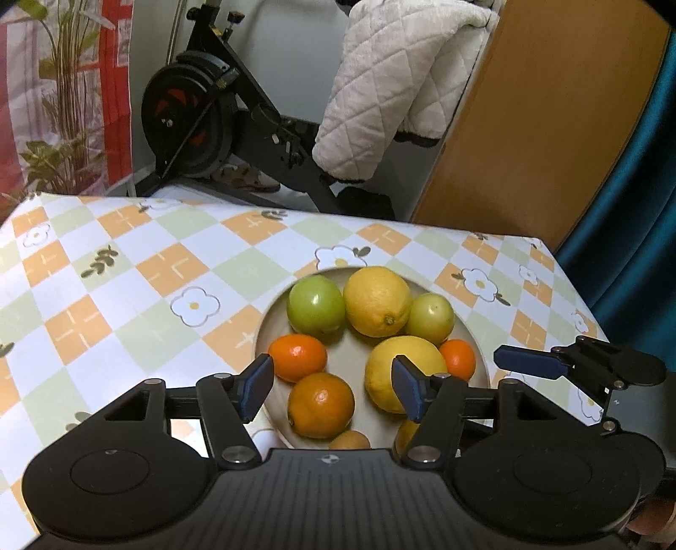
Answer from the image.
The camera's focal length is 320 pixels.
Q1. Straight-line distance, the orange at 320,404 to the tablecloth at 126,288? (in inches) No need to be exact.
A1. 8 inches

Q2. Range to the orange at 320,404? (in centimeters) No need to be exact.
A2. 18 centimeters

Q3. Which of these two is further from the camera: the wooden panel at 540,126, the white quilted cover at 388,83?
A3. the white quilted cover

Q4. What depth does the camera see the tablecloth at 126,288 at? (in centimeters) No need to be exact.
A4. 25 centimeters

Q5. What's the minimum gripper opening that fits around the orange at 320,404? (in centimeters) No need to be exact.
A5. 4 centimeters

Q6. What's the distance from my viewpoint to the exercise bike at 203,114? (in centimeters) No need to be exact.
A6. 89 centimeters

